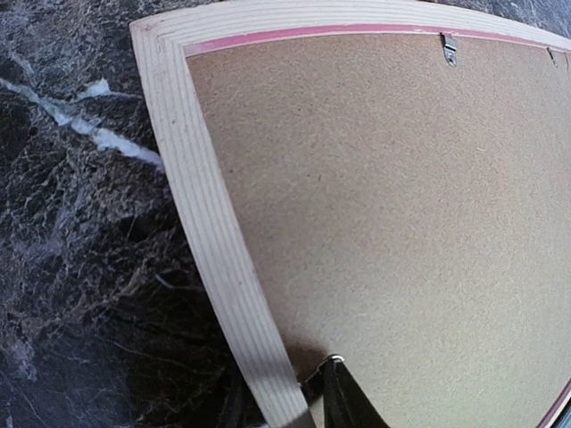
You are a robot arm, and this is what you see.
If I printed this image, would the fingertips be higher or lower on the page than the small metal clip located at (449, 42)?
lower

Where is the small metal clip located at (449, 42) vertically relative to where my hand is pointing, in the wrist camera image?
4.6 inches up

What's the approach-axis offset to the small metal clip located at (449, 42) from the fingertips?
3.3 inches

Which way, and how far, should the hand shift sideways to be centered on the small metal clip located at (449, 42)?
3.3 inches right

